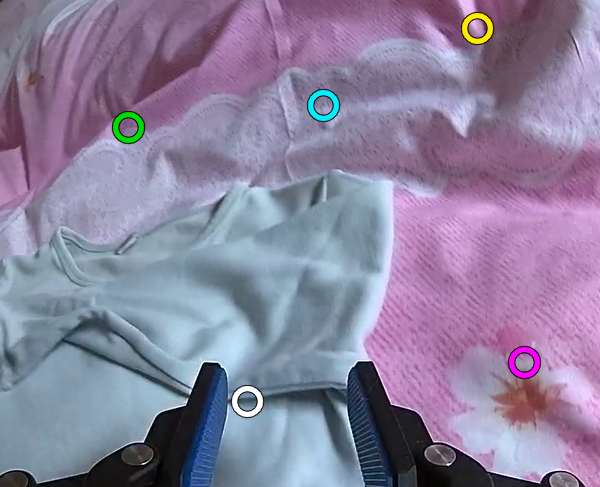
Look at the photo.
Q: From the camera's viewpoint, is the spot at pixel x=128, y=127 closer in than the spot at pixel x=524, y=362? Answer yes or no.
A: No
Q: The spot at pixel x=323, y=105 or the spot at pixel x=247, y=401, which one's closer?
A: The spot at pixel x=247, y=401
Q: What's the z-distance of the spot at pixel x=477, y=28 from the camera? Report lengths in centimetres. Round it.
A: Roughly 26 centimeters
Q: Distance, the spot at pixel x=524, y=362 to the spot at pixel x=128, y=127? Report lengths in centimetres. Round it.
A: Roughly 33 centimeters
